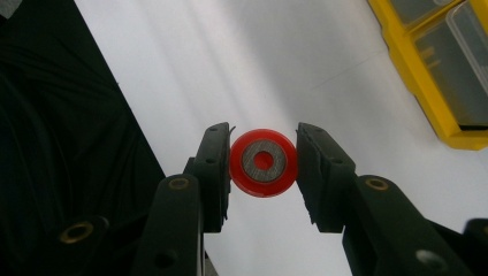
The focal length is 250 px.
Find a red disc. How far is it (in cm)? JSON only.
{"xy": [259, 189], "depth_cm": 9.1}
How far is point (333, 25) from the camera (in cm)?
30.2
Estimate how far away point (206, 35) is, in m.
0.310
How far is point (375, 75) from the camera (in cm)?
30.1
